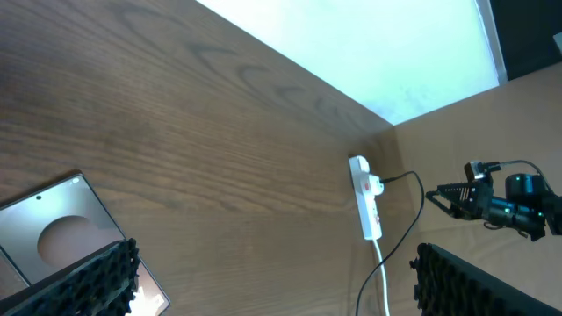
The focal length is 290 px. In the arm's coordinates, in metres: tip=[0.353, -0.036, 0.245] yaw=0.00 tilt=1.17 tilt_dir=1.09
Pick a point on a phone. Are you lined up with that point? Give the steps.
Phone: at (57, 223)
Going straight down, the gripper lands at: (62, 289)
Offset right in the picture ≈ -0.023 m
Offset up in the picture ≈ 0.052 m
Picture right, in the arm's axes = (cos(yaw), sin(yaw)) = (cos(0.00), sin(0.00)) = (1.000, 0.000)
Picture up, in the arm's axes = (-sin(yaw), cos(yaw)) = (0.000, 1.000)
Move = offset right × picture right + offset up × picture up = -0.023 × (1.000, 0.000) + 0.052 × (0.000, 1.000) = (-0.023, 0.052) m
New position = tip + move = (0.353, -0.036) + (-0.023, 0.052) = (0.330, 0.016) m
Length of the move = √((-0.023)² + 0.052²) = 0.057 m
Lined up (within 0.02 m)? 0.057 ≥ 0.02, so no
